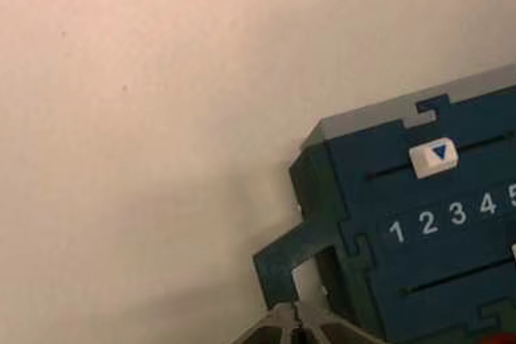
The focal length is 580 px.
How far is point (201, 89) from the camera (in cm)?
35.1
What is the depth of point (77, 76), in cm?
34.8
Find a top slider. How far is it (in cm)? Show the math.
Pixel: (433, 156)
Edges: (412, 164), (456, 150)
Size in pixels = √((456 − 412)² + (164 − 150)²) = 46 px
Physical size ≈ 2.0 cm
Distance = focal length × physical size / size in pixels = 580 × 2.0 / 46 = 25.2 cm
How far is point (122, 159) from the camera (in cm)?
34.7
